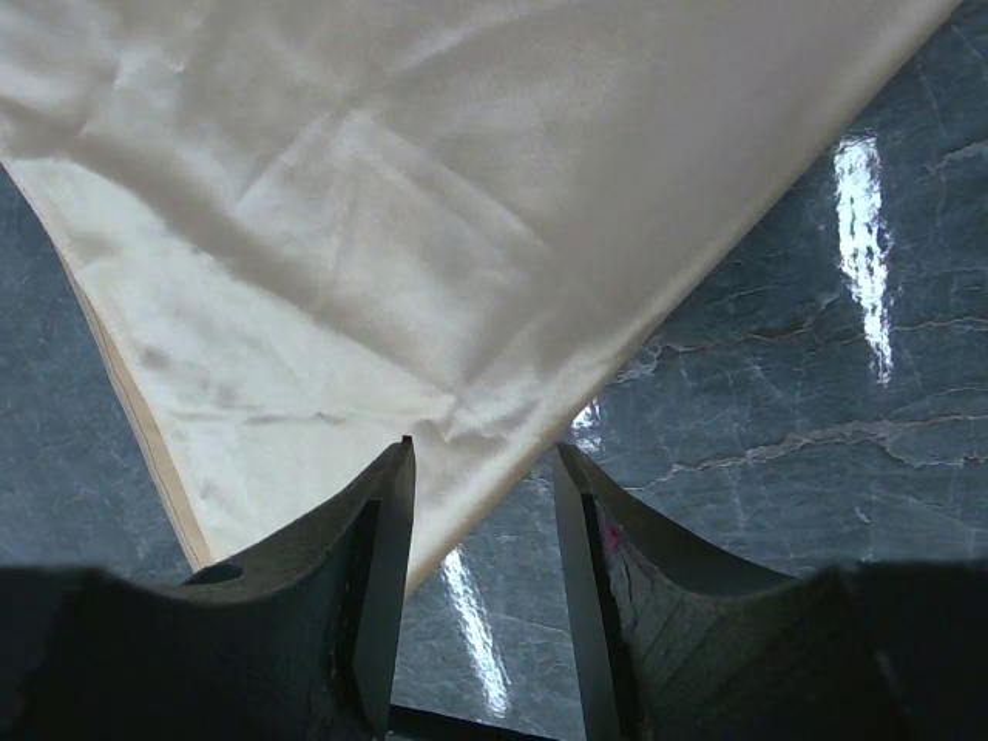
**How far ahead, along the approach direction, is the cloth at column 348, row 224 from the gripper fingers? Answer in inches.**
3.6in

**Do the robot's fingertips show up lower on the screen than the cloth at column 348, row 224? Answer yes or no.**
Yes

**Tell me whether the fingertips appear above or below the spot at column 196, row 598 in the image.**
Above

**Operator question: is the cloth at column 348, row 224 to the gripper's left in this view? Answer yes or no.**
Yes

